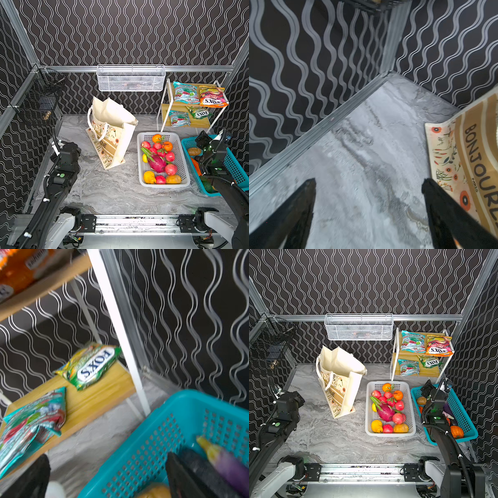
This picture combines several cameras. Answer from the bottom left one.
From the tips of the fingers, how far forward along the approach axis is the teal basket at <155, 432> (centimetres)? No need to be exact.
12 centimetres.
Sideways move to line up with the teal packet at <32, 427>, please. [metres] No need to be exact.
0.10 metres to the left.
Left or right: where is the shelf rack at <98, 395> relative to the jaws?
Left.
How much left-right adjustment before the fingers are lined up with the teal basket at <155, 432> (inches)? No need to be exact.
3 inches to the right.
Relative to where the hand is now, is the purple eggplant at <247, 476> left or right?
Right.
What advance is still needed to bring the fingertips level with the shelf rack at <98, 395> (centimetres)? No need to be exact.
16 centimetres.
